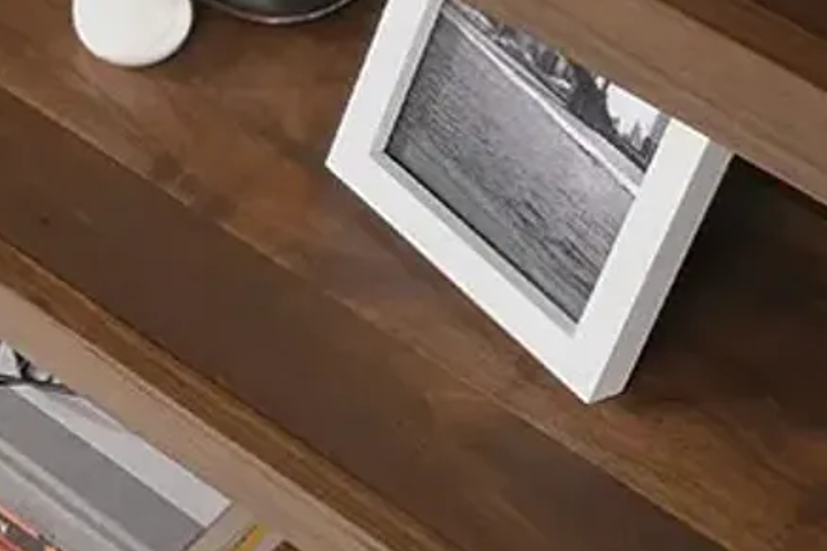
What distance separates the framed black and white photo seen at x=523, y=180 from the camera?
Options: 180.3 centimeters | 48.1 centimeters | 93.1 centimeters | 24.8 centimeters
180.3 centimeters
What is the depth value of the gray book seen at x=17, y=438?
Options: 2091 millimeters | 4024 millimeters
2091 millimeters
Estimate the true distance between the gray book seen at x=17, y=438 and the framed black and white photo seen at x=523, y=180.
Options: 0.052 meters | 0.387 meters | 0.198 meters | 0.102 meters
0.387 meters
